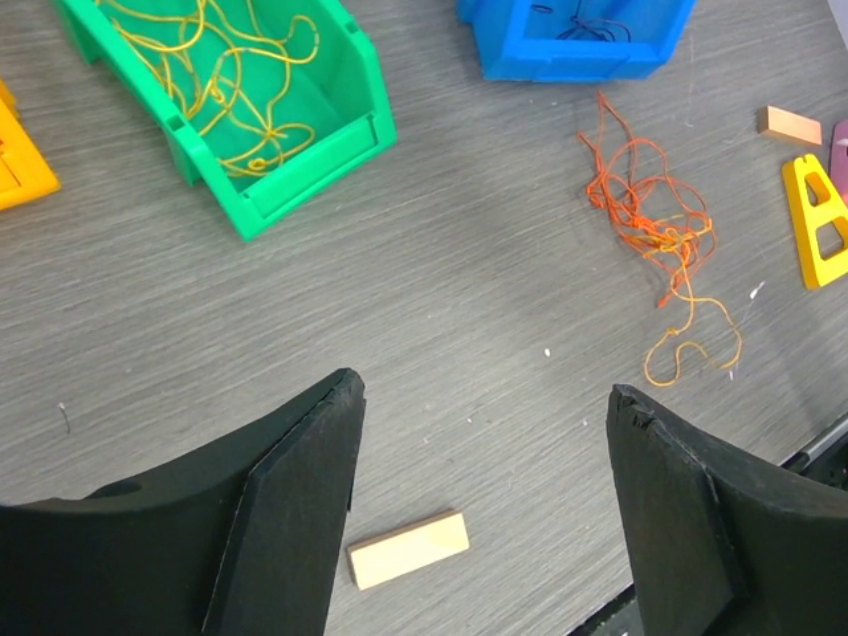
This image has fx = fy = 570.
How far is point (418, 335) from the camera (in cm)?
40.0
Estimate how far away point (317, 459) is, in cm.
10.9
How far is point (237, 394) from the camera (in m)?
0.349
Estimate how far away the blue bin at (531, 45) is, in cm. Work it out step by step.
True span ≈ 15.8 cm
Edges: (476, 41), (679, 41)
Span in pixels = 679 − 476 = 203 px
Depth = focal length × true span ÷ span in pixels = 570 × 15.8 ÷ 203 = 44.4 cm
